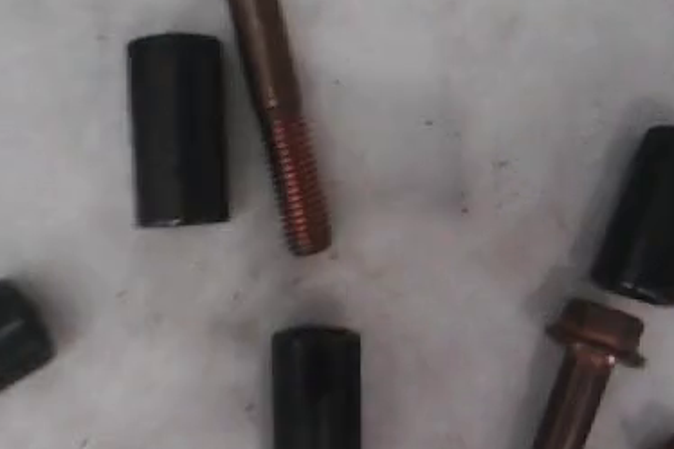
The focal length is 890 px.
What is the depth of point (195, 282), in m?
0.18
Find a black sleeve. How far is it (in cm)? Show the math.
Location: (314, 417)
Opposite edges: (273, 420), (361, 420)
Size in the image = 361 − 273 = 88 px
True size ≈ 1.7 cm
Depth = focal length × true size / size in the image = 890 × 1.7 / 88 = 17.2 cm
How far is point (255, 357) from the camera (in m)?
0.18
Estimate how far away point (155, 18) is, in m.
0.17
